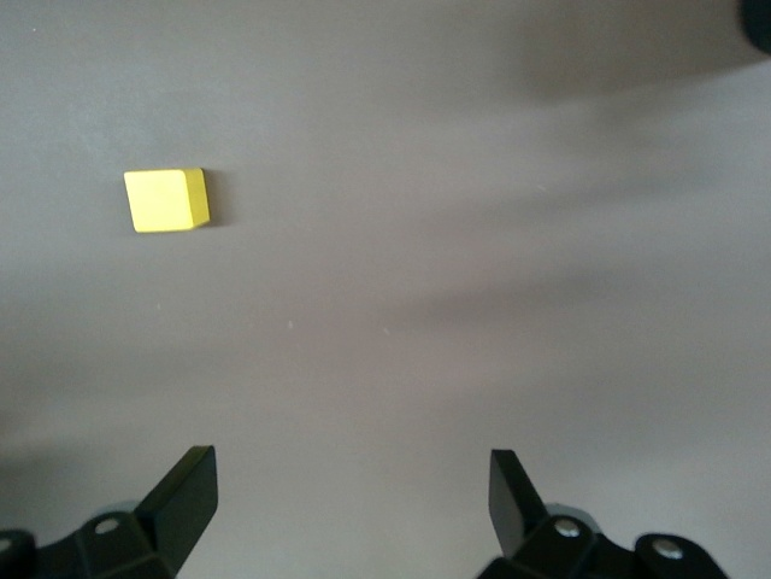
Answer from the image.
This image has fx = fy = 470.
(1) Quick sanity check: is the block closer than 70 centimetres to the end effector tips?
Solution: yes
